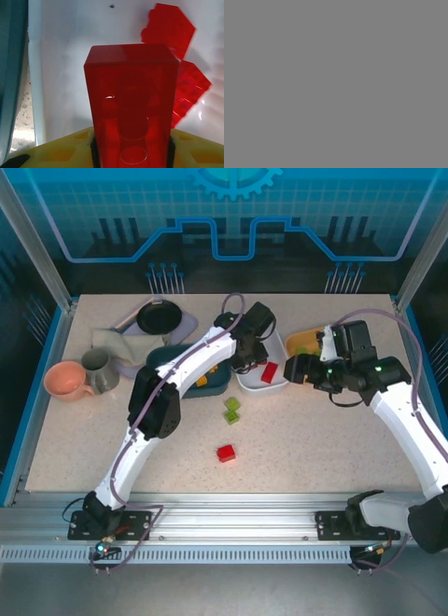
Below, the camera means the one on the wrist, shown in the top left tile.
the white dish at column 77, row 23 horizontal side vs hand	left
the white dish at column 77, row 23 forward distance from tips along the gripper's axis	7 cm
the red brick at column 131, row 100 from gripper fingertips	3 cm
